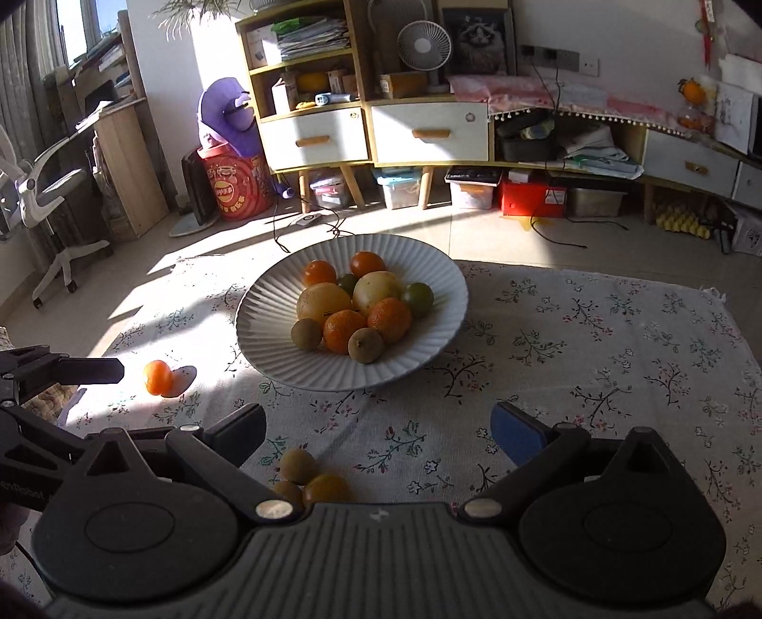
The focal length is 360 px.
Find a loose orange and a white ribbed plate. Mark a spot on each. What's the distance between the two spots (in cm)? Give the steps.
Loose orange: at (159, 377), depth ≈ 28.1 cm
White ribbed plate: at (267, 333), depth ≈ 29.7 cm
Gap in the image plane ≈ 11.4 cm
Depth gap = 29.7 − 28.1 = 1.6 cm
Straight-line distance = √(gap in the image plane² + depth gap²) = √(11.4² + 1.6²) = 11.5 cm
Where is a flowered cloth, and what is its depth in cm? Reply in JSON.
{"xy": [595, 343], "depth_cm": 27.3}
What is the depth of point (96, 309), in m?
1.031
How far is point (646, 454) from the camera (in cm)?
6.4
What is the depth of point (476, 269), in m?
0.363
